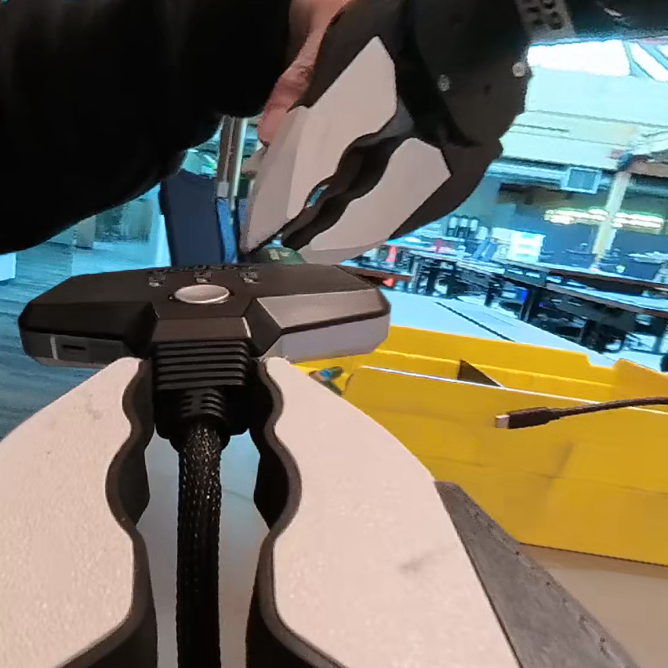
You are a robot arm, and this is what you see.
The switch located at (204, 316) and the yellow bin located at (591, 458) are 33 cm apart.
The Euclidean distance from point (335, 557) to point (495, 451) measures 34 cm.
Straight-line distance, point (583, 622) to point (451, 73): 24 cm.
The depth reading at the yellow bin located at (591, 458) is 41 cm.
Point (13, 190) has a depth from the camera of 36 cm.
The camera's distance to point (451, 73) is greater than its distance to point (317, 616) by 21 cm.
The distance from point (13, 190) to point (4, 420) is 228 cm.
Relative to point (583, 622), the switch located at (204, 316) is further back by 8 cm.
